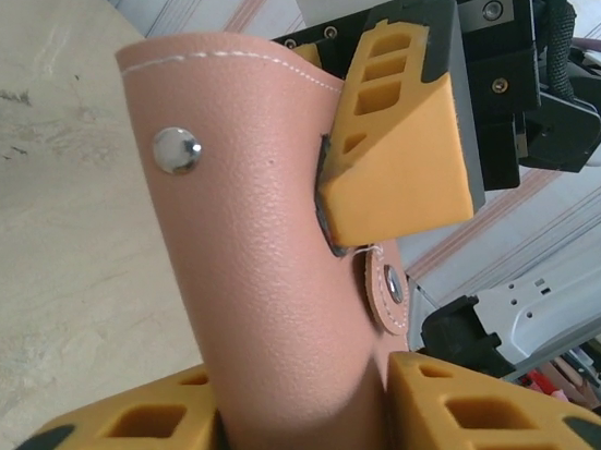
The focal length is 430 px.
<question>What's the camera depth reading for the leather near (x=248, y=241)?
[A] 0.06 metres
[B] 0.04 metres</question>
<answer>[A] 0.06 metres</answer>
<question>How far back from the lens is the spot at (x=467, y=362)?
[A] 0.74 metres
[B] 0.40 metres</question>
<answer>[B] 0.40 metres</answer>
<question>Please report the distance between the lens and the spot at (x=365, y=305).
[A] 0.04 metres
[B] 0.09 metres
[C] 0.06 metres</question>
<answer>[B] 0.09 metres</answer>
